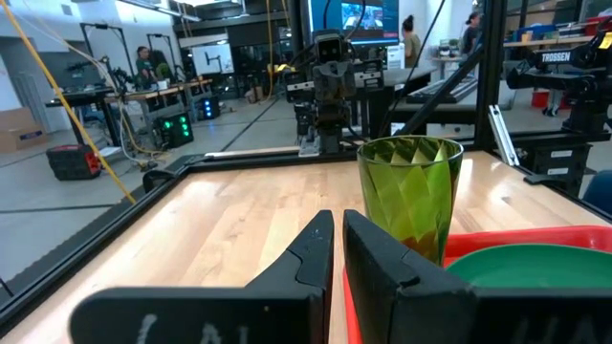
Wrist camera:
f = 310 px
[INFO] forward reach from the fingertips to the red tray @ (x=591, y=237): 216 mm
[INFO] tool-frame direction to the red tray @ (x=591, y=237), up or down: down
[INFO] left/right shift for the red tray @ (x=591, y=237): right by 318 mm
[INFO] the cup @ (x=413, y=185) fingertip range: 153 mm
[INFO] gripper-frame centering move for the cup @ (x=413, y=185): right by 72 mm, down by 36 mm
